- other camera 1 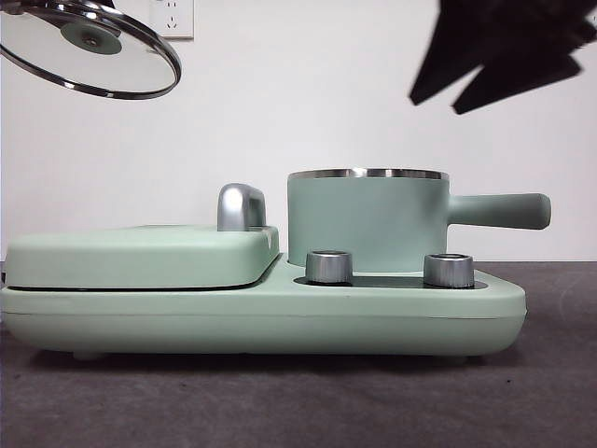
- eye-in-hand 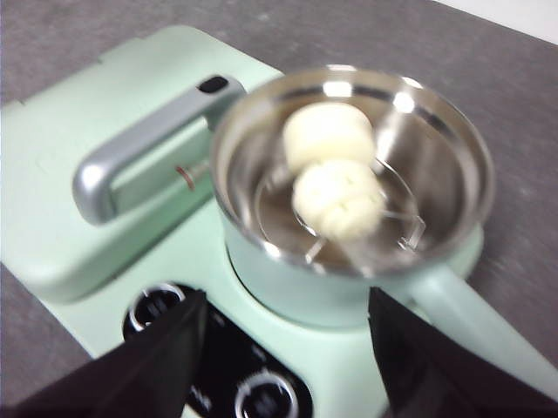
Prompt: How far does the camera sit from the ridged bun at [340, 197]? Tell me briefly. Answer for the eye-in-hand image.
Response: Estimated at 22.2 centimeters.

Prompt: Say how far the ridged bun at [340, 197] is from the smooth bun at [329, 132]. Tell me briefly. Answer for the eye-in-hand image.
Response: They're about 5.0 centimeters apart.

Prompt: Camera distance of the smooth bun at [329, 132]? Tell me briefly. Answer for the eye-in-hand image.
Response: Roughly 25.0 centimeters from the viewpoint.

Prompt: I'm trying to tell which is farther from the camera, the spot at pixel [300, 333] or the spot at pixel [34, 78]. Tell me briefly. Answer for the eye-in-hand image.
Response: The spot at pixel [34, 78], by depth.

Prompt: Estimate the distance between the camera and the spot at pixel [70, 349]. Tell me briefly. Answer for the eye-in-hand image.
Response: Somewhere near 28.8 centimeters.

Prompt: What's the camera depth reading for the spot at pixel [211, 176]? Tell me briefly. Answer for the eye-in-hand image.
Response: Roughly 20.6 centimeters.

